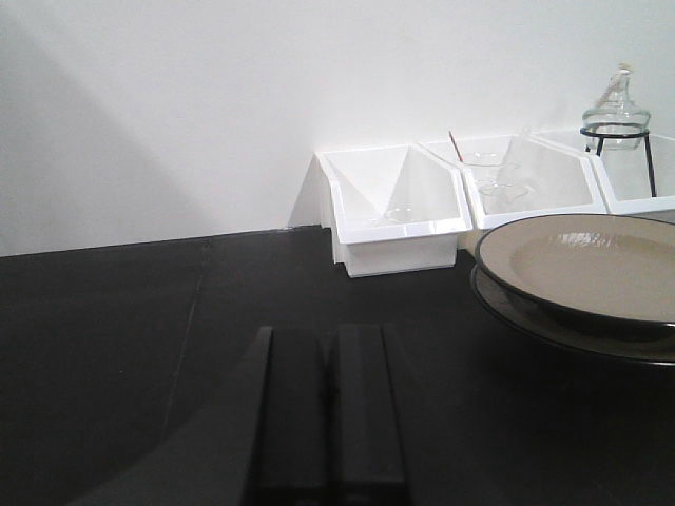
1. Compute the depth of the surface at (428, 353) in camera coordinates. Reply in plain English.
The depth of the surface at (428, 353) is 466 mm.
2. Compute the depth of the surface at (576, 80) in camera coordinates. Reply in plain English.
The depth of the surface at (576, 80) is 792 mm.
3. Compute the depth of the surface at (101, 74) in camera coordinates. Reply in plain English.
The depth of the surface at (101, 74) is 712 mm.
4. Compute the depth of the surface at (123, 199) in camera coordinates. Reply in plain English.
The depth of the surface at (123, 199) is 771 mm.
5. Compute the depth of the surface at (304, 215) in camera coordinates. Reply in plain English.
The depth of the surface at (304, 215) is 812 mm.
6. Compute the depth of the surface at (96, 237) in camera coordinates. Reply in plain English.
The depth of the surface at (96, 237) is 785 mm.
